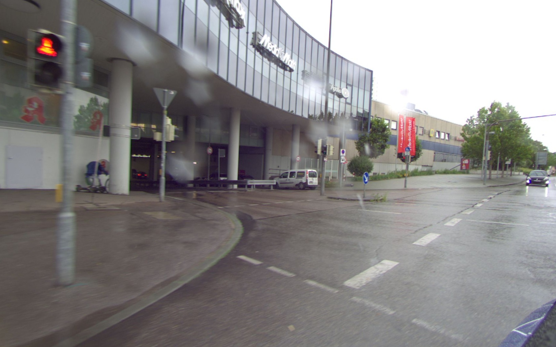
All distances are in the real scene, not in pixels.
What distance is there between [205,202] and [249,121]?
20.5 m

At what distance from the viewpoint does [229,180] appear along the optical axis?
77.1 ft

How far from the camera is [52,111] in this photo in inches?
479

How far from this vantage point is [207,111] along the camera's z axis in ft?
86.8

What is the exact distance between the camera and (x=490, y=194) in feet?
61.2

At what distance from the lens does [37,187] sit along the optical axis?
38.5 ft

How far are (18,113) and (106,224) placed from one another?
25.5ft

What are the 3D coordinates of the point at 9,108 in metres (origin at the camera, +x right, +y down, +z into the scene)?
(-9.19, -2.14, 10.60)

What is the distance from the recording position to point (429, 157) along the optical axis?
2471 inches

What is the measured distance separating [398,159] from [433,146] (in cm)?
1533

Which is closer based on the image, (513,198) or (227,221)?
(227,221)

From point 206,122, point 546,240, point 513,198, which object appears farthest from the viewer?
point 206,122

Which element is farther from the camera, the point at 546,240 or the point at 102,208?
the point at 102,208

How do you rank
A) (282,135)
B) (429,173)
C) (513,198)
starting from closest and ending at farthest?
(513,198) → (282,135) → (429,173)

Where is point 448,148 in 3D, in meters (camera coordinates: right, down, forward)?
(35.84, -5.08, 68.12)

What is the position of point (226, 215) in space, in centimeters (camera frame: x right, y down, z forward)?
(-146, 114, 900)

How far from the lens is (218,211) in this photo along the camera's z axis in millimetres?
9833

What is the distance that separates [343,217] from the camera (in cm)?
943

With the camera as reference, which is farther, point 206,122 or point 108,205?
point 206,122

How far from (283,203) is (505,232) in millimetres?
7501

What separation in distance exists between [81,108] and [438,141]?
65871 mm

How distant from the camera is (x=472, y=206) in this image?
42.4 ft

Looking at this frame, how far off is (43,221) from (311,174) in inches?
897
